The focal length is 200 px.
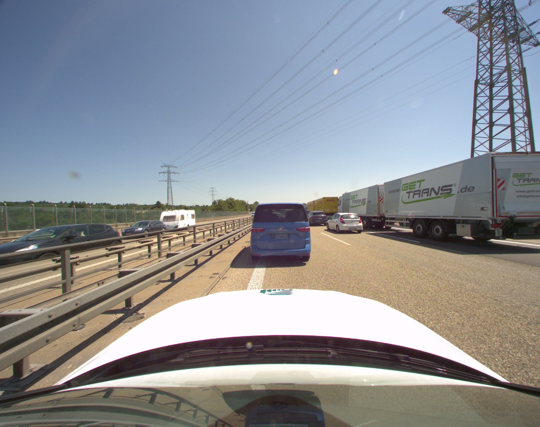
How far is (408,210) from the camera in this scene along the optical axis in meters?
12.2

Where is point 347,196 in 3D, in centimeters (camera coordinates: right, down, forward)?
(822, -174, 2244)

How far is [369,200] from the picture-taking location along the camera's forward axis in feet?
56.7

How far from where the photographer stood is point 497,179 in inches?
295

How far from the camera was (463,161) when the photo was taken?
8.49 meters

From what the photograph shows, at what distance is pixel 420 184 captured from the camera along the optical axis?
1112 cm

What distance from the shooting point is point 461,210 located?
8780 mm

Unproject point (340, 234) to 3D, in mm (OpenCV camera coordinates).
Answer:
(4602, 1502, 13834)

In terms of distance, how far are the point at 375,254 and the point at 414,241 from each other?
173 inches

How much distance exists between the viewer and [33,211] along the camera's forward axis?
66.0 feet

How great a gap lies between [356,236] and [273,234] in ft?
27.0

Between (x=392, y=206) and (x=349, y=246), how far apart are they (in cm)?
741

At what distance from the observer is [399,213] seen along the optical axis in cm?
1318

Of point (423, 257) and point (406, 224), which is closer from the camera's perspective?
point (423, 257)

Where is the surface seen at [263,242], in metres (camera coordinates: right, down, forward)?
(-0.32, 0.88, 5.94)

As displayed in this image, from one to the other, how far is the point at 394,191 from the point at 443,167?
4.05 meters

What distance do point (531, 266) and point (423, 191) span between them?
6393 millimetres

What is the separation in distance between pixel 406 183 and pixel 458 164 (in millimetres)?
3548

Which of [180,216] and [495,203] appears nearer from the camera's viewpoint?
[495,203]

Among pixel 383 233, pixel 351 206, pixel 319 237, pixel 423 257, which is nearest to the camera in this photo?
pixel 423 257

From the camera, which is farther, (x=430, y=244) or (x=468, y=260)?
(x=430, y=244)

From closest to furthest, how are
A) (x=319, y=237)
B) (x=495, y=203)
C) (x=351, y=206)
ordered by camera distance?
(x=495, y=203), (x=319, y=237), (x=351, y=206)

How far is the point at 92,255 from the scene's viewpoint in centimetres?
481
